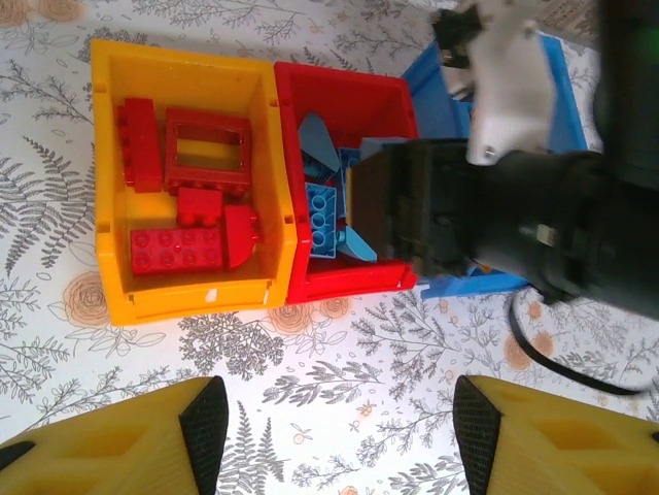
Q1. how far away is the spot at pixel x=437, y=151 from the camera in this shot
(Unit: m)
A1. Estimated at 0.175 m.

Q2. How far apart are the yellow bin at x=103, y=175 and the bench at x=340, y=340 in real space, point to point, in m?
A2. About 0.224 m apart.

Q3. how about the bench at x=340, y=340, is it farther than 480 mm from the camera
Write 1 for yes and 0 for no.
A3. 0

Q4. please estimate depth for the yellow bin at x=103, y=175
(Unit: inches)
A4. Its depth is about 9.2 in.

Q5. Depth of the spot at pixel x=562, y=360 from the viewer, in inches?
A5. Depth: 18.0 in.

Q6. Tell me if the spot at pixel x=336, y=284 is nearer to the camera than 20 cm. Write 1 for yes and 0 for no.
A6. 0

